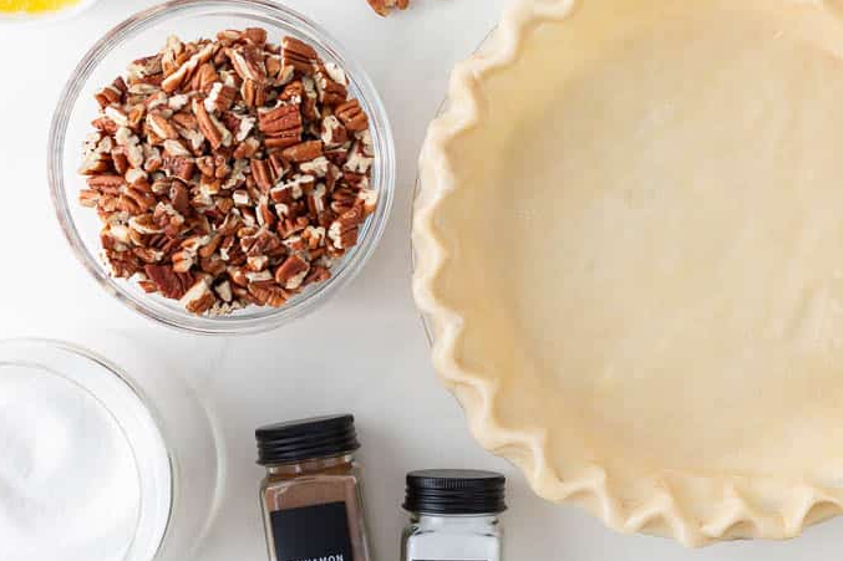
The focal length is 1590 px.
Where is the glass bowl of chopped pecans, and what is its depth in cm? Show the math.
Pixel: (219, 166)
Opposite edges: (61, 100), (384, 228)
Size in pixels = √((384 - 61)² + (228 - 100)²) = 347 px
Physical size ≈ 13.8 cm
Depth = focal length × physical size / size in pixels = 1590 × 13.8 / 347 = 63.2 cm
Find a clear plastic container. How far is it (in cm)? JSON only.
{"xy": [41, 486], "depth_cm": 62.2}
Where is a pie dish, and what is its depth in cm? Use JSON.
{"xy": [714, 235], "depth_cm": 66.0}
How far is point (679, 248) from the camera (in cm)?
66.1
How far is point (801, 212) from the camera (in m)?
0.658
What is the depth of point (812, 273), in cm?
65.8
